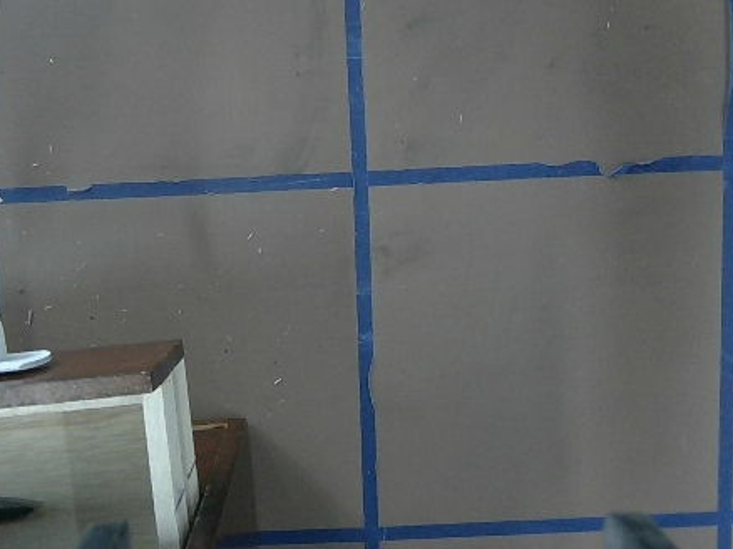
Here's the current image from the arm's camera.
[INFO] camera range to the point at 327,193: 50.3 centimeters
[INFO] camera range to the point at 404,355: 52.1 centimeters
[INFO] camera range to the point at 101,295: 50.0 centimeters
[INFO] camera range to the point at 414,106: 50.1 centimeters
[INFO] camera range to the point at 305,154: 49.9 centimeters
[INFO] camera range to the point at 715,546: 55.4 centimeters
